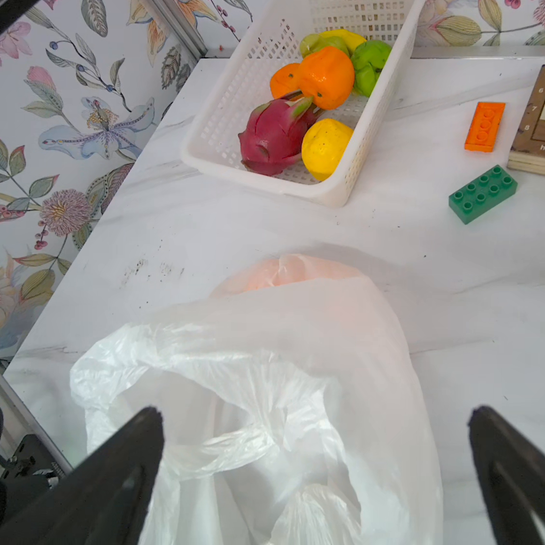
1. Comparing the orange brick at <486, 120> with the yellow fruit at <329, 136>, which one lies farther from the fingertips of the gripper?
orange brick
2. To put the yellow fruit at <329, 136> where the green brick at <493, 186> is, should it go right or left in the photo?
right
3. Which way must the orange brick at <486, 120> move to reach the dragon fruit at <280, 122>, left or right?
left
